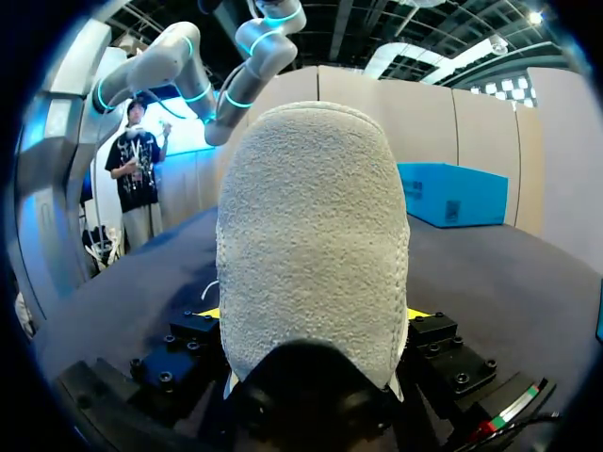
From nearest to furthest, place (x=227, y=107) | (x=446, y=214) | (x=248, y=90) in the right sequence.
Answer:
(x=446, y=214), (x=248, y=90), (x=227, y=107)

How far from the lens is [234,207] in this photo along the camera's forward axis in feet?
0.21

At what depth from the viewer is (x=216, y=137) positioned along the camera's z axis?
562 mm

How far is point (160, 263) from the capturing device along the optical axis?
0.23 metres

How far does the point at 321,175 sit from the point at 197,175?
2.12 metres

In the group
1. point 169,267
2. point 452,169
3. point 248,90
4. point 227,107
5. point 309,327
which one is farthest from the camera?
point 227,107

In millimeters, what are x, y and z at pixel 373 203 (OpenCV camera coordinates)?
(19, -9, 61)

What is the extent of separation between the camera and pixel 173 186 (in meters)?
1.72

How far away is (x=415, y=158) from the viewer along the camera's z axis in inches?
64.46

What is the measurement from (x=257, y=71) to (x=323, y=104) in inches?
19.66

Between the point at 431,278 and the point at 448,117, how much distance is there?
2076mm

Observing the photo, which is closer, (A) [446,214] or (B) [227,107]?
(A) [446,214]

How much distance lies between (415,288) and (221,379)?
18.6 cm

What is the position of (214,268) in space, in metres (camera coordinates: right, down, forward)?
(-0.128, 0.047, 0.227)

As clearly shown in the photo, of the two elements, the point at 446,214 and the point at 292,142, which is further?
the point at 446,214

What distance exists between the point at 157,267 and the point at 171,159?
210.7cm

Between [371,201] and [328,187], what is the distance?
15mm

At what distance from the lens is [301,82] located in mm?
1404

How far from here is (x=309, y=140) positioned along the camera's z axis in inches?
2.39

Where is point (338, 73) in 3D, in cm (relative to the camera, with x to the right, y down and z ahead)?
(21.6, -141.9, 136.1)

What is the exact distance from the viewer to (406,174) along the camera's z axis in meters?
0.49

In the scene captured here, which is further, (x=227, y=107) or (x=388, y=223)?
(x=227, y=107)

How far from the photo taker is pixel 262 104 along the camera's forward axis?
5.221 feet
